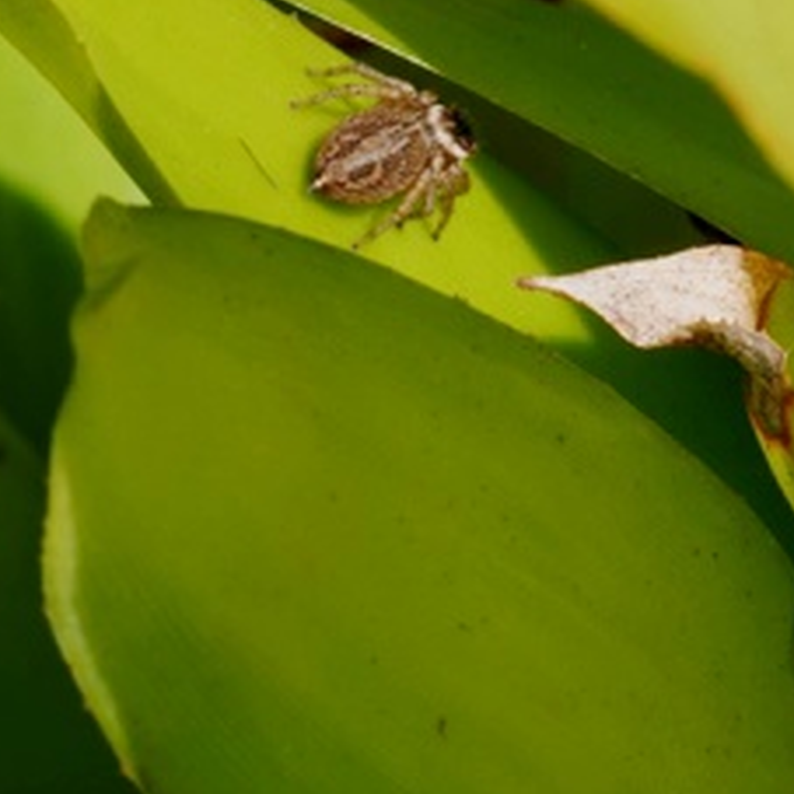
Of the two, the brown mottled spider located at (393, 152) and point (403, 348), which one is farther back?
the brown mottled spider located at (393, 152)
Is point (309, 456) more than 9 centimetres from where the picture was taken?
yes
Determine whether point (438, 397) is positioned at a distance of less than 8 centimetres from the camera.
no
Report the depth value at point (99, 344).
about 15.5 centimetres
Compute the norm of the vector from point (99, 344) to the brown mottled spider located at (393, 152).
about 4.6 centimetres
